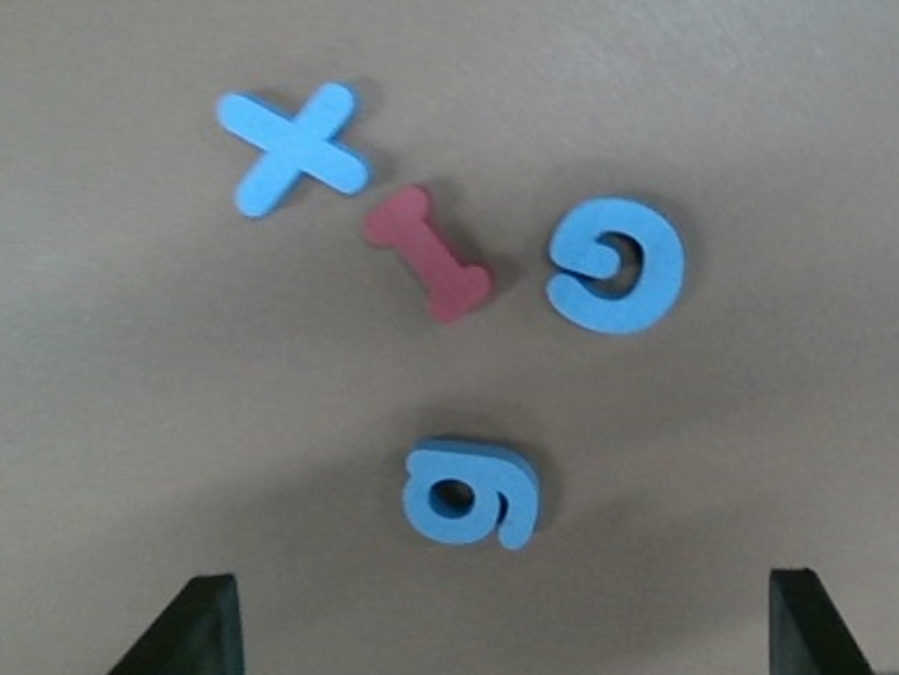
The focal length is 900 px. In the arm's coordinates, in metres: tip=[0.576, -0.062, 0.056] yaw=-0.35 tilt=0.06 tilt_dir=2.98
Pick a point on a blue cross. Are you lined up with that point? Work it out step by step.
Blue cross: at (300, 144)
Where the gripper would land: (530, 481)
Error right in the picture ≈ -0.052 m
Error up in the picture ≈ 0.080 m
Picture right, in the arm's axes = (cos(yaw), sin(yaw)) = (cos(-0.35), sin(-0.35)) = (0.939, -0.343)
Picture up, in the arm's axes = (-sin(yaw), cos(yaw)) = (0.343, 0.939)
Move = error right × picture right + error up × picture up = -0.052 × (0.939, -0.343) + 0.080 × (0.343, 0.939) = (-0.021, 0.093) m
Target = tip + move = (0.576, -0.062) + (-0.021, 0.093) = (0.555, 0.031) m
Distance to move = √((-0.021)² + 0.093²) = 0.095 m
Lined up (within 0.02 m)? 0.095 ≥ 0.02, so no
